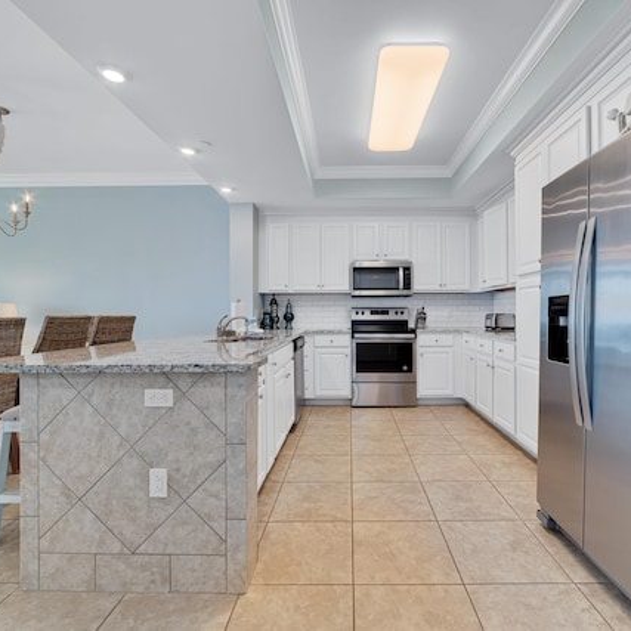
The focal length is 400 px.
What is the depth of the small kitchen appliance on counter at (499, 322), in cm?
474.0
